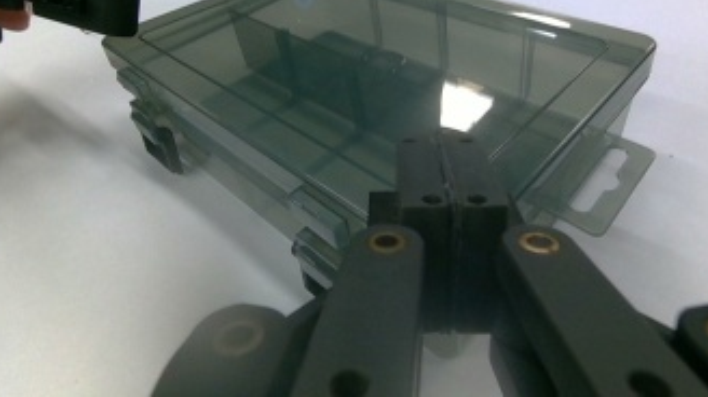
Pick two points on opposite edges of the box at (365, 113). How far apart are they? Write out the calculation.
True size ~ 20.2 cm
Edge pixels: (152, 152), (651, 61)
Size in the image = sqrt((651 - 152)**2 + (152 - 61)**2) = 507 px
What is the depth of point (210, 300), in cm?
16.0
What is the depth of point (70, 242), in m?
0.19
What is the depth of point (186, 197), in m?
0.20
